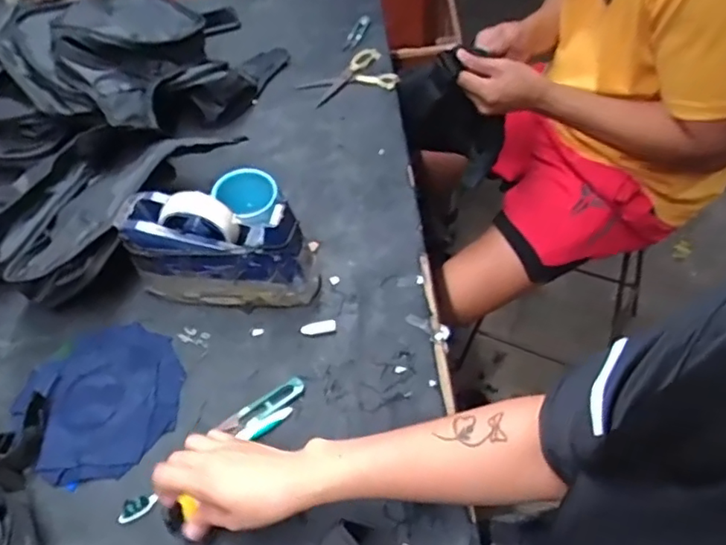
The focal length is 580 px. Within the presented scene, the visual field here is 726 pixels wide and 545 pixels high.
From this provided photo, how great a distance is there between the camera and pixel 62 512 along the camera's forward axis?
0.516 meters

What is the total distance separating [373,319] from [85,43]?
1.728ft

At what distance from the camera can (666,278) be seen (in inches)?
66.03

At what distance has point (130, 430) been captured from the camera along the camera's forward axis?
0.565m

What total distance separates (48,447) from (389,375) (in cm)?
34.7

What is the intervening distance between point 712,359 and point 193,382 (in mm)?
492

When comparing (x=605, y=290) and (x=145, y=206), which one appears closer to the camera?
(x=145, y=206)

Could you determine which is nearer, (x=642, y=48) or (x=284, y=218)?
(x=284, y=218)

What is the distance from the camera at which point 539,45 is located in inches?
38.80

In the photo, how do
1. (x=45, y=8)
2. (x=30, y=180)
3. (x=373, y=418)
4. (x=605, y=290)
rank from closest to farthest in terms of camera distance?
(x=373, y=418) → (x=30, y=180) → (x=45, y=8) → (x=605, y=290)

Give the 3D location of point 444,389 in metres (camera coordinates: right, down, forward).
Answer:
(0.082, 0.117, 0.578)

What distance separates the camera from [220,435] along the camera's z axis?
1.647ft

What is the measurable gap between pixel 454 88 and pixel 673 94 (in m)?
0.276

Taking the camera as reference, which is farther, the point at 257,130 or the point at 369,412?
the point at 257,130

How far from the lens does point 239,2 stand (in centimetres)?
109.6

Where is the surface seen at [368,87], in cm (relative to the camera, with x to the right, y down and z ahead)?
(0.7, -29.6, 93.4)

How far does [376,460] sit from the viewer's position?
437mm

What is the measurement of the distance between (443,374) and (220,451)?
0.236m

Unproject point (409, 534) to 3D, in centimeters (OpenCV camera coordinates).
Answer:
(4.0, 22.5, 48.9)

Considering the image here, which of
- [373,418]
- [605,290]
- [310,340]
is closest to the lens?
[373,418]

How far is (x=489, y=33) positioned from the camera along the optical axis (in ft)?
3.062

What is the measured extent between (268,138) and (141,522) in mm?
578

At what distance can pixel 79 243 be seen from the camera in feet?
1.952
